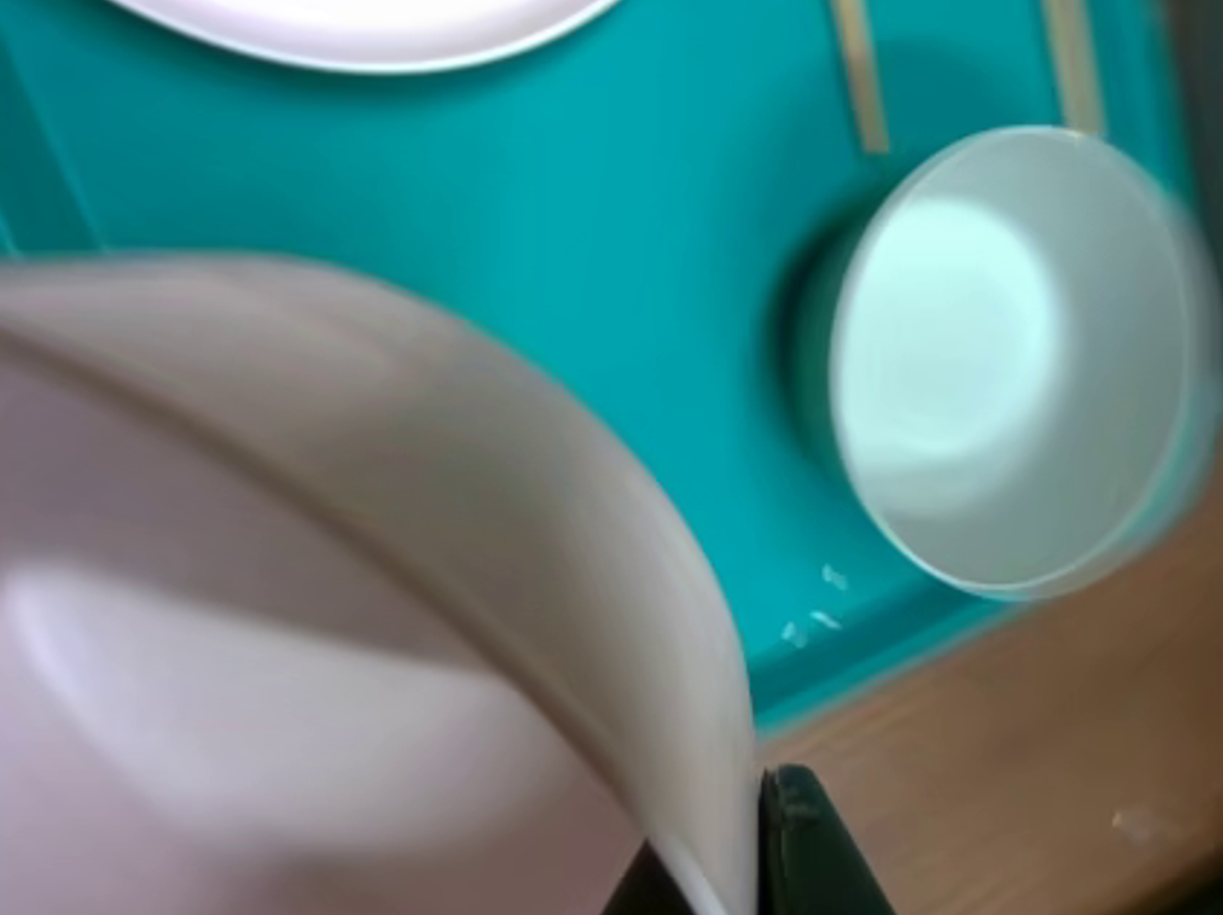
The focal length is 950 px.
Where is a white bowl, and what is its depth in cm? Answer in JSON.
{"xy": [1012, 315], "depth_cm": 28.9}
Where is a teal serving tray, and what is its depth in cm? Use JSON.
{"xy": [591, 190], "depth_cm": 23.9}
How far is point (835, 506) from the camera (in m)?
0.28
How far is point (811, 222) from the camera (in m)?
0.26
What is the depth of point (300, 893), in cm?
13.1
